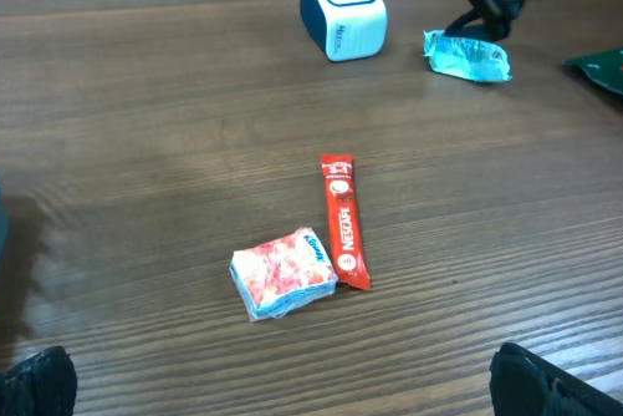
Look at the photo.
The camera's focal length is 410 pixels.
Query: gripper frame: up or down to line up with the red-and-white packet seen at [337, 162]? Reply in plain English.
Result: Move the gripper down.
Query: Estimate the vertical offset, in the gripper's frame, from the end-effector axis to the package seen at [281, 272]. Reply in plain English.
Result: Shift 3.7 inches down.
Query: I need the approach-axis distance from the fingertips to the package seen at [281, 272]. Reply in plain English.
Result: It's 7.4 inches.
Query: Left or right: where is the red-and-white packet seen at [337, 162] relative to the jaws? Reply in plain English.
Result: right
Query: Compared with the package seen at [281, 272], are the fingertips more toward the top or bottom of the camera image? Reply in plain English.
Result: The fingertips are nearer the bottom of the camera image than the package seen at [281, 272].
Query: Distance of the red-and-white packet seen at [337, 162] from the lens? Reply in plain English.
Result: 16.0 inches from the camera.
